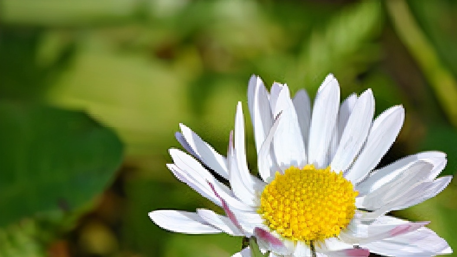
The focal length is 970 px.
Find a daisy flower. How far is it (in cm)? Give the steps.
Position in the image: (311, 195)
Edges: (169, 168), (448, 245)
Apparent size = sqrt((448 - 169)^2 + (245 - 168)^2) = 289 px
Actual size: about 2.3 cm
Depth = focal length * actual size / apparent size = 970 * 2.3 / 289 = 7.7 cm
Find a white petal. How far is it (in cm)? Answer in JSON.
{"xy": [323, 122], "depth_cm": 8.1}
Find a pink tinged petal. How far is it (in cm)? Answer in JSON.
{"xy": [399, 168], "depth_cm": 7.9}
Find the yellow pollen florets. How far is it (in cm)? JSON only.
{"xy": [308, 203], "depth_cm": 7.5}
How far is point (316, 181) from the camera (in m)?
0.076
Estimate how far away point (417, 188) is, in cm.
7.4
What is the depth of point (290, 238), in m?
0.075
